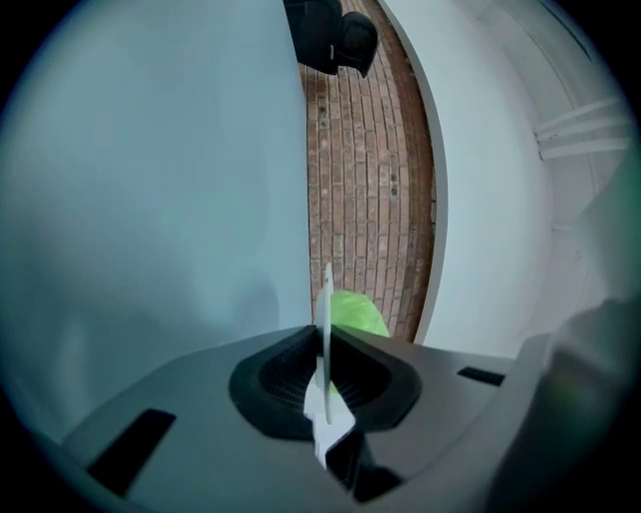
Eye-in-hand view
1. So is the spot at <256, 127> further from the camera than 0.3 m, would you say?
no
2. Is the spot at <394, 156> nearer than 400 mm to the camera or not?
no
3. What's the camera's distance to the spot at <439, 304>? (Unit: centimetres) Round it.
Approximately 65 cm.
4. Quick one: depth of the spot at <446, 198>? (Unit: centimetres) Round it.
Depth: 56 cm.
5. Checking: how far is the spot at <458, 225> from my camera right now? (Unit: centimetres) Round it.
56 cm, roughly.
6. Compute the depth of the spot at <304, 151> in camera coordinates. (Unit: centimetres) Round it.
I'd say 59 cm.
